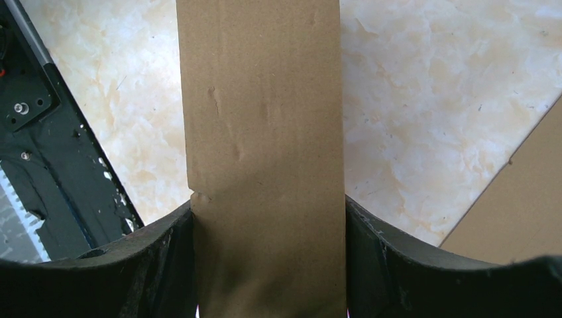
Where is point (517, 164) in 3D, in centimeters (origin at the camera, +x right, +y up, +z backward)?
(22.0, -0.3, -26.4)

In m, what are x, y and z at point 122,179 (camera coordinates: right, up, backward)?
(-0.178, -0.021, -0.320)

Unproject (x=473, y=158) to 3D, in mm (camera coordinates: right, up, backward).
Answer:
(183, 3, -271)

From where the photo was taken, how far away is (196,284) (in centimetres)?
11.4

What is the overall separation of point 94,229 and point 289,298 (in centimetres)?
30.5

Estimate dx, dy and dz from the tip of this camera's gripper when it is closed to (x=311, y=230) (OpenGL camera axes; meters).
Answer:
(0.015, -0.006, 0.040)

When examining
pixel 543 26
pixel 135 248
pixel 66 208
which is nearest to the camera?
pixel 135 248

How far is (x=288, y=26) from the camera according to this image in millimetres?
105

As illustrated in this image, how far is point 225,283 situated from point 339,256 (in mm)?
46

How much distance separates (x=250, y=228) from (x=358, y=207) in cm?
4.6

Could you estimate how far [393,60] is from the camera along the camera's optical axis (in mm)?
276

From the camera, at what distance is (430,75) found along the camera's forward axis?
0.272 meters

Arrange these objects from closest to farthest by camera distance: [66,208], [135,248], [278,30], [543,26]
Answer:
[135,248]
[278,30]
[543,26]
[66,208]

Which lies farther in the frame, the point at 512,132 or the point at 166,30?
the point at 166,30

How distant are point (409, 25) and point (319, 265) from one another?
0.259m

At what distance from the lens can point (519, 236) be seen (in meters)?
0.266

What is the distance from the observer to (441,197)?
0.276m

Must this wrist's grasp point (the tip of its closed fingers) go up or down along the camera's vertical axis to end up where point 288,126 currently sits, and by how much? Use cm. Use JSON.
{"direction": "up", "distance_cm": 3.3}

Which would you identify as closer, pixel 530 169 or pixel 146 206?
pixel 530 169

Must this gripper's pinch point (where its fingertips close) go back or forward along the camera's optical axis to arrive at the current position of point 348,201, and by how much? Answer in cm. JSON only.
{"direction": "back", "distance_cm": 2.2}

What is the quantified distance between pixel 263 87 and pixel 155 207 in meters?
0.260

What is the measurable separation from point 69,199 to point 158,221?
30.1 centimetres

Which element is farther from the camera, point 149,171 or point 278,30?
point 149,171

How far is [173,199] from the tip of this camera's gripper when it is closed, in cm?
20.1

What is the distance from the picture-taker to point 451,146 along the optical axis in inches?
10.74

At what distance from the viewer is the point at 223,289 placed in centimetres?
11.3

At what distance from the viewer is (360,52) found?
279 mm
